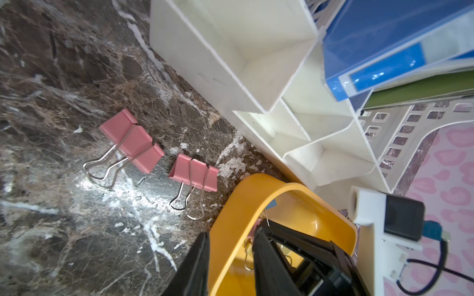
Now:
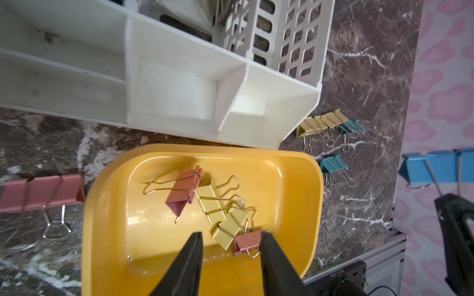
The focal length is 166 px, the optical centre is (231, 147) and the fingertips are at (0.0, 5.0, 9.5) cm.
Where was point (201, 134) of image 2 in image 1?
[306, 182]
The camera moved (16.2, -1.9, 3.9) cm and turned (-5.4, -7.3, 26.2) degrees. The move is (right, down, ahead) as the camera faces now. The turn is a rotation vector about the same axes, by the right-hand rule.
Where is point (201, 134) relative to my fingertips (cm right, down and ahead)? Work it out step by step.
In image 1: (306, 182)
Lens distortion: small
Corrected for the turn = (306, 182) rotated by (5.4, 7.3, -26.2) degrees = (337, 125)
Disparity in x = 337 − 201 = 136 px
Pixels from centre = 337 − 231 = 106 px
Depth = (focal length × move right − pixels from centre × move ahead) ÷ disparity = (166 × 16.2 − 106 × 3.9) ÷ 136 = (2689.2 − 413.4) ÷ 136 = 2275.8 ÷ 136 = 16.7 cm
Right of the camera = (x − centre x) × depth ÷ focal length = (201 − 231) × 16.7 ÷ 166 = -3.0 cm
Down from the camera = (y − centre y) × depth ÷ focal length = (134 − 147) × 16.7 ÷ 166 = -1.3 cm
Offset = (right, down, depth) − fingertips = (-3.0, -1.3, 16.7) − (0.0, 5.0, 9.5) = (-3.0, -6.3, 7.2) cm
Between the fingers? no
